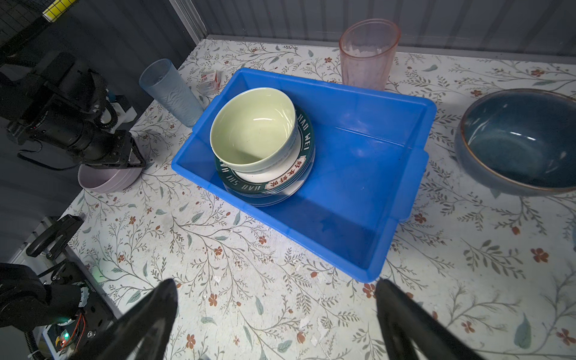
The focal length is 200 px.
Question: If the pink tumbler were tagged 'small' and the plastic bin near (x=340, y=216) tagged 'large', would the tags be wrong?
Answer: no

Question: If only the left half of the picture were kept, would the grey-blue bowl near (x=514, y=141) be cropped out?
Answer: yes

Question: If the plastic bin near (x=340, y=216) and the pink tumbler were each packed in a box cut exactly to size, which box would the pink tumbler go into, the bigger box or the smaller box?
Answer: the smaller box

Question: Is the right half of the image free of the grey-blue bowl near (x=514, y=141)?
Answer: no

